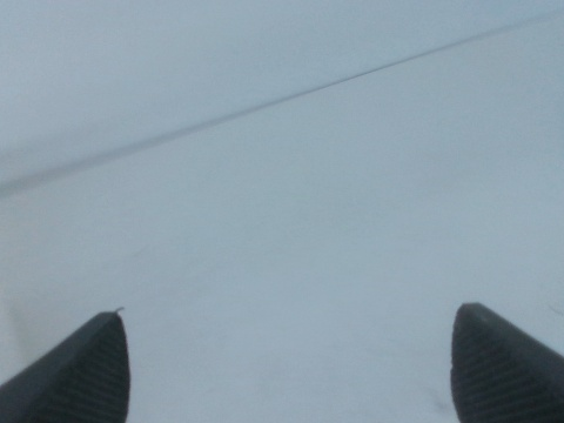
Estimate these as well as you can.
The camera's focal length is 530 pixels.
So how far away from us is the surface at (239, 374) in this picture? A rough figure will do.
I'd say 475 mm.
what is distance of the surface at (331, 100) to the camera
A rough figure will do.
The surface at (331, 100) sits about 634 mm away.
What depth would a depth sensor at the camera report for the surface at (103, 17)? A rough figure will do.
It's about 425 mm away.
